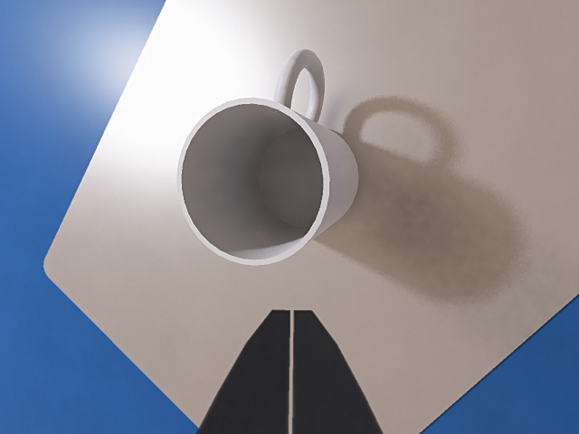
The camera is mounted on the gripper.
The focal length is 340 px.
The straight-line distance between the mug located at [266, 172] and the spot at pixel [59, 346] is 13.2 inches.
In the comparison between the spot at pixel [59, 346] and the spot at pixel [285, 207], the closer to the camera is the spot at pixel [285, 207].
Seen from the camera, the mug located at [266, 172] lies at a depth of 11.2 inches.
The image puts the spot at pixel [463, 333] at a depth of 10.1 inches.
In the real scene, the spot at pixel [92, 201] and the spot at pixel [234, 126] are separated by 9.0 inches, point to point.
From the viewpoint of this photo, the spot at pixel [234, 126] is 8.2 inches away.
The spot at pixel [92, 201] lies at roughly 14.0 inches from the camera.
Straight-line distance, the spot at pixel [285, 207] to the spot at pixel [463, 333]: 6.5 inches.
